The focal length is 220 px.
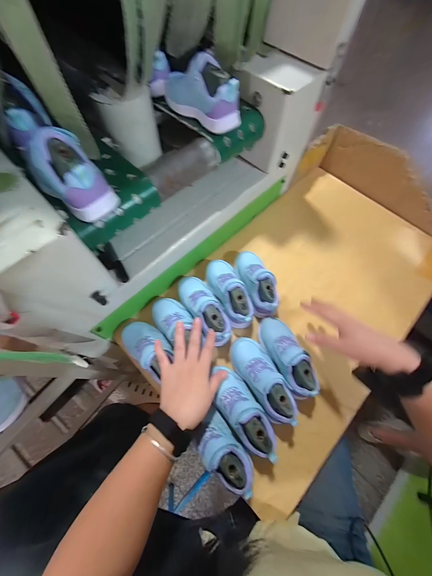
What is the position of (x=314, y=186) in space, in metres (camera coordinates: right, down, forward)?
(0.309, -0.319, 0.696)

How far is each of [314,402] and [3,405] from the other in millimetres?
536

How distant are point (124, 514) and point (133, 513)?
11 millimetres

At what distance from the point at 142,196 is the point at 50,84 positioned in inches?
6.15

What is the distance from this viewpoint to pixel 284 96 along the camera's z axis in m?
0.400

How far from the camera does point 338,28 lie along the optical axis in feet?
1.210

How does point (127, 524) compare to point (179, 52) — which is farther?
point (179, 52)

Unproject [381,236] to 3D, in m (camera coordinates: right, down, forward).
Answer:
(0.469, -0.145, 0.628)

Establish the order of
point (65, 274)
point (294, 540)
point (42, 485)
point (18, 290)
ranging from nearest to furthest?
point (18, 290), point (65, 274), point (294, 540), point (42, 485)

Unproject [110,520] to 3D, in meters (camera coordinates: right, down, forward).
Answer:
(-0.121, 0.268, 0.256)

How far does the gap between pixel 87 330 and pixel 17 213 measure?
0.745ft

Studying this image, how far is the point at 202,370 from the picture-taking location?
15.24 inches

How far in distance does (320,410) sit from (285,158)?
55.7 cm

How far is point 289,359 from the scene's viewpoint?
416 mm

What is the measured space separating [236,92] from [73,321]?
1.516 feet

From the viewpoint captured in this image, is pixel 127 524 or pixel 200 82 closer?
pixel 127 524

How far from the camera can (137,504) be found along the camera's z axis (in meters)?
0.274

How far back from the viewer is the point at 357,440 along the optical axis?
1067mm

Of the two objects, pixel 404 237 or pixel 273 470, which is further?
pixel 404 237

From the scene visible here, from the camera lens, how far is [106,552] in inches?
9.66

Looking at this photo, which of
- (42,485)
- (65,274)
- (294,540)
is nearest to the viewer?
(65,274)

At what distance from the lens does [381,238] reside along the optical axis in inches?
24.72

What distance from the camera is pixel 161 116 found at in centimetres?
45.5
